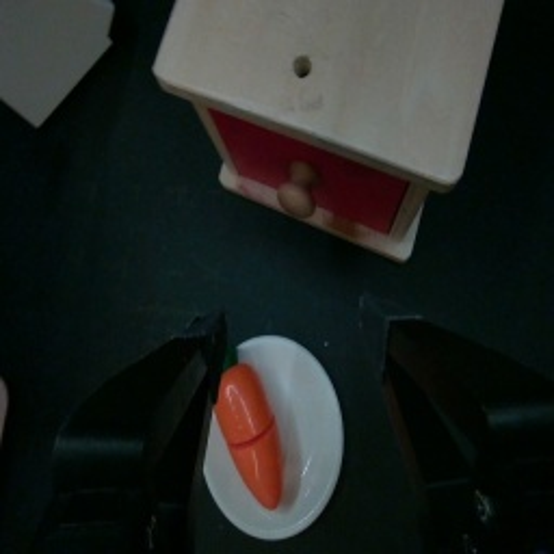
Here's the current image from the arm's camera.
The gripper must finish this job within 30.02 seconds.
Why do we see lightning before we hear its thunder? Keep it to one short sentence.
Light travels through air much faster than sound does.
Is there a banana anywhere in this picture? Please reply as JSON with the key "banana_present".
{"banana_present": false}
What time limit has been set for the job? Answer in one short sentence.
The time limit is 30.02 seconds.
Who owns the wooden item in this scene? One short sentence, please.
I can't tell from the photo who owns it.
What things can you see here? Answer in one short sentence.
I can see an orange toy carrot on a white plate, a wooden box with a red drawer and a round knob, a pale flat-looking object in the corner, and dark gripper fingers.
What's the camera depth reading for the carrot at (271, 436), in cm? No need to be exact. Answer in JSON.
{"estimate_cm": 22}
